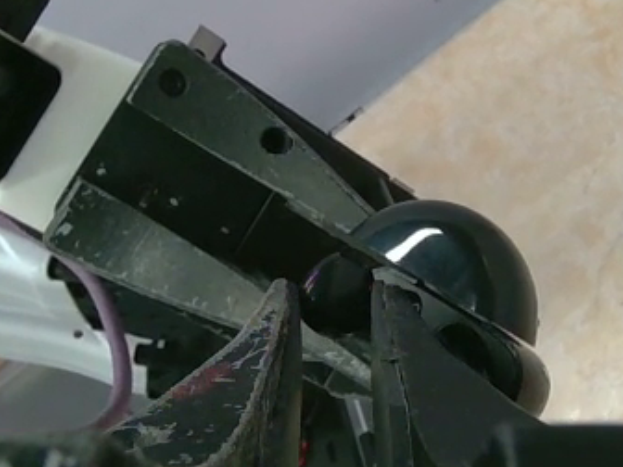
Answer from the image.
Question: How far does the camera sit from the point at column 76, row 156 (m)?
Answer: About 0.215m from the camera.

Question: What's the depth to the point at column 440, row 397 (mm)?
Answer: I'd estimate 88mm.

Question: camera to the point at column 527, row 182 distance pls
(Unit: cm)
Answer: 51.5cm.

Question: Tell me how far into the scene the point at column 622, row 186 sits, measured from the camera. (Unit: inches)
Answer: It's about 18.2in away.

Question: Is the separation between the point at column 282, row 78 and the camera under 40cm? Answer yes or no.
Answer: No.

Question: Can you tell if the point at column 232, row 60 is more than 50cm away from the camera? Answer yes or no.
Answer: Yes.

